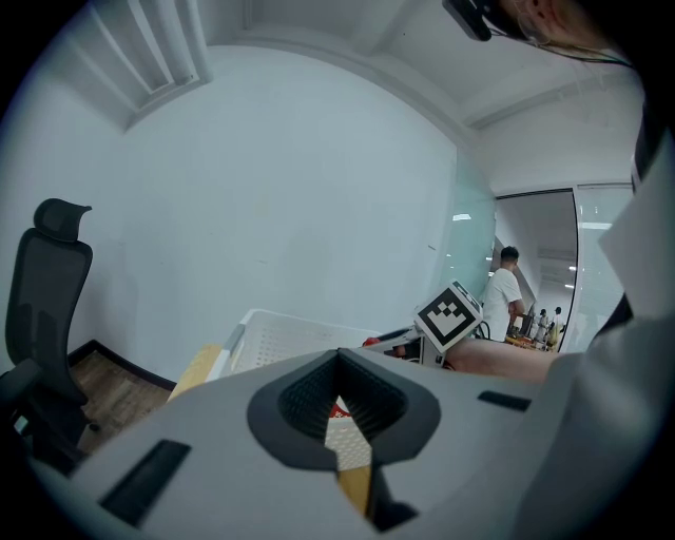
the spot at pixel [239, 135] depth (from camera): 60.0 centimeters.
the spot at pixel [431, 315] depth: 17.7 centimeters.
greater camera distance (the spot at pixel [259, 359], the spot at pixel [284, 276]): The spot at pixel [284, 276].
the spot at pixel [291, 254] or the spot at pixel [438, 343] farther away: The spot at pixel [291, 254].
